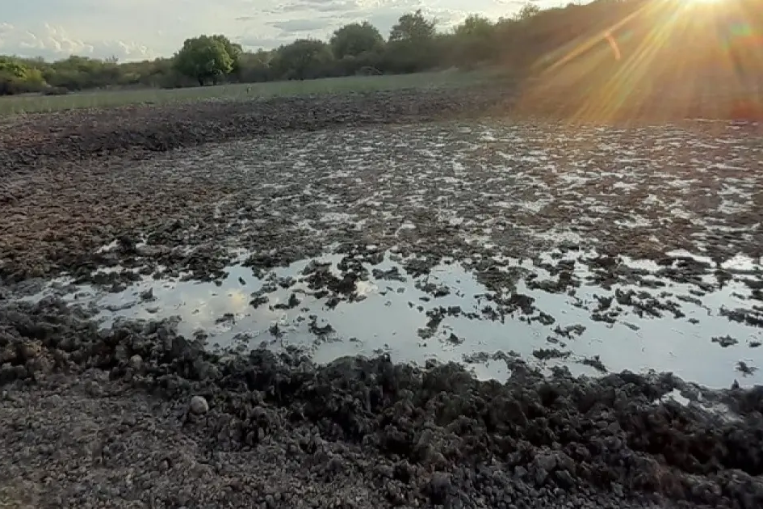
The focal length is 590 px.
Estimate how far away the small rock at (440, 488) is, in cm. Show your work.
Edges: (440, 471), (440, 504)
Physical size ≈ 17.8 cm
Size in the image = 504 - 471 = 33 px
Distance from the camera = focal length * physical size / size in the image = 590 * 17.8 / 33 = 318.2 cm
